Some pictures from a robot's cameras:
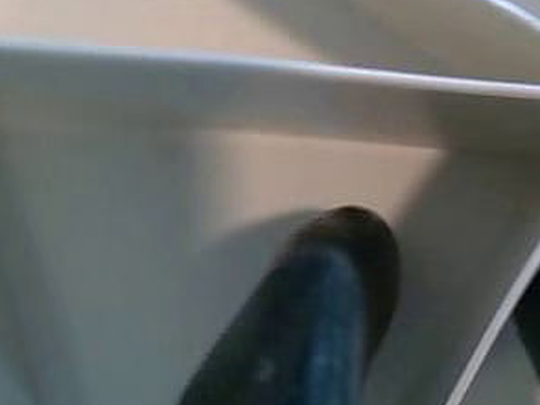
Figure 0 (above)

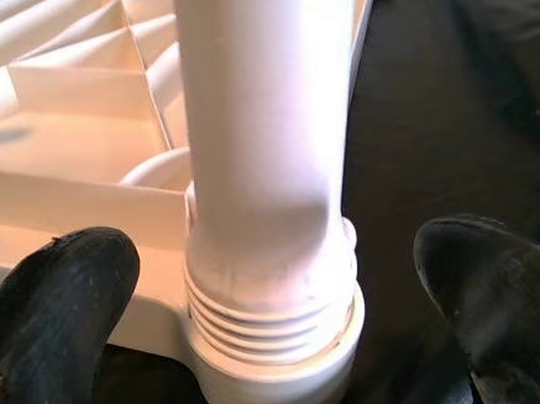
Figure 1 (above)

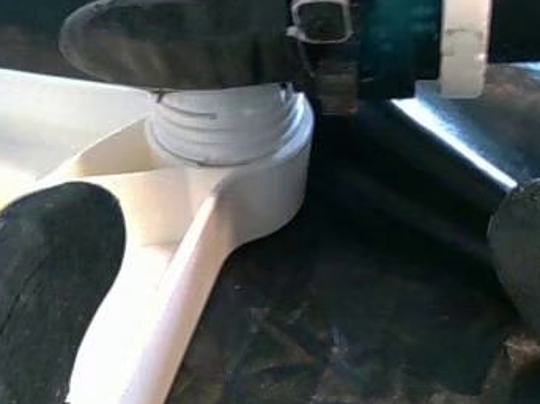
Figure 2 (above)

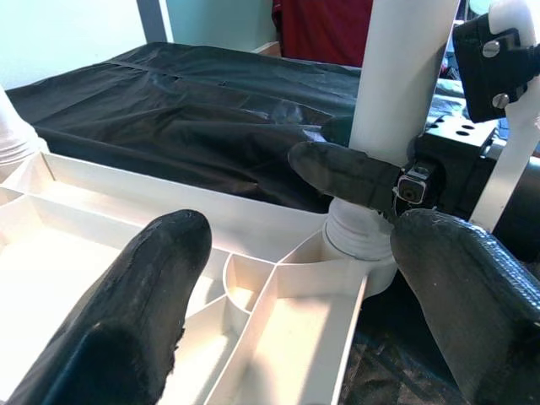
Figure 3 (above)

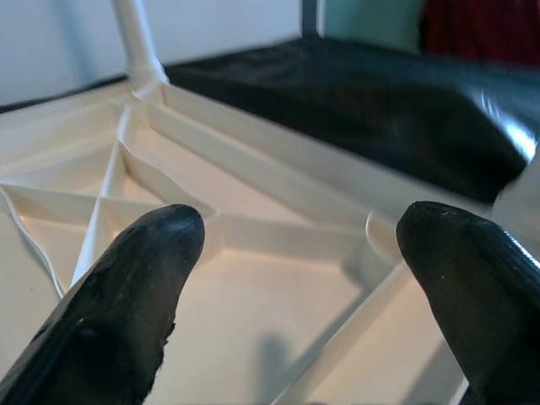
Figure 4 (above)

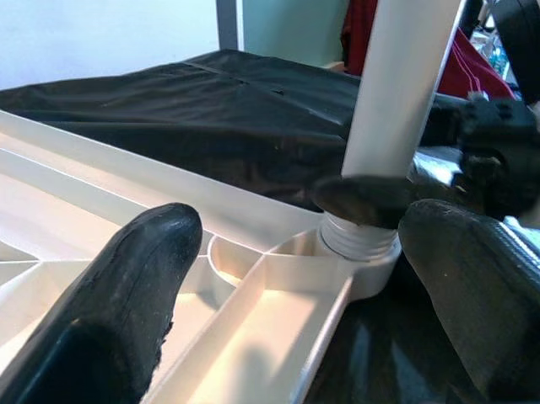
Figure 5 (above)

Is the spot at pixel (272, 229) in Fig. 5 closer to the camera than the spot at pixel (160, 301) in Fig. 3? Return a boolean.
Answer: False
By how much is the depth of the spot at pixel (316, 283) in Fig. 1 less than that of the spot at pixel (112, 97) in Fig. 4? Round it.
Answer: 29 centimeters.
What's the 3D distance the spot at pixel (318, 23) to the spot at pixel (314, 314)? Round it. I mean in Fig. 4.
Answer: 78 centimeters.
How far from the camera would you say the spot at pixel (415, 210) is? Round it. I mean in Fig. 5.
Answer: 10 centimeters.
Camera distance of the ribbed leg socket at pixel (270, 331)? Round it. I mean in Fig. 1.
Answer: 11 centimeters.
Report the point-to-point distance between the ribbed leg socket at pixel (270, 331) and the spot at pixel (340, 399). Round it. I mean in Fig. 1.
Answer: 3 centimeters.
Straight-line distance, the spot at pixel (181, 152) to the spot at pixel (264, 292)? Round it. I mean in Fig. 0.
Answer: 3 centimeters.
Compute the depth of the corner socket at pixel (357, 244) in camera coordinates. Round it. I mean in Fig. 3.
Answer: 19 centimeters.
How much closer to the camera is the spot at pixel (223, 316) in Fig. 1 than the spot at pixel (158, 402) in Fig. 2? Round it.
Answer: 4 centimeters.
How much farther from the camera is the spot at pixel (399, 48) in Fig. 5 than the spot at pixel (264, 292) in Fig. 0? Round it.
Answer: 7 centimeters.
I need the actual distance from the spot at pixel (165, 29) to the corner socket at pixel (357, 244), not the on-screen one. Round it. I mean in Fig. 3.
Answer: 73 centimeters.
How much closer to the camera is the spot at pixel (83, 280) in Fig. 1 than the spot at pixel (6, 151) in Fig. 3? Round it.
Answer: 19 centimeters.
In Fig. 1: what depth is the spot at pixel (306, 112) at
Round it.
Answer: 9 centimeters.
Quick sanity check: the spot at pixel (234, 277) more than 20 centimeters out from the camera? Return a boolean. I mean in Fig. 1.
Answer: False
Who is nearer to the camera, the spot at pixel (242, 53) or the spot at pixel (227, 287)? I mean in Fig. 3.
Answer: The spot at pixel (227, 287).
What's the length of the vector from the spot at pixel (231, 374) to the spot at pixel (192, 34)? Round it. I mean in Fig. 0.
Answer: 6 centimeters.
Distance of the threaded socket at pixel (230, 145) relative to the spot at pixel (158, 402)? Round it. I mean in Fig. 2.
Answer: 7 centimeters.
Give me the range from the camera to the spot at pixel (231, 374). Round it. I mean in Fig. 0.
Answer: 7 centimeters.
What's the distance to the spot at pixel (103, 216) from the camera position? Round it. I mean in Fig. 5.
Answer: 24 centimeters.
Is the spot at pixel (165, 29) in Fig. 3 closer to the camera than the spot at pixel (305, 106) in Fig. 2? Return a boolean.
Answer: False
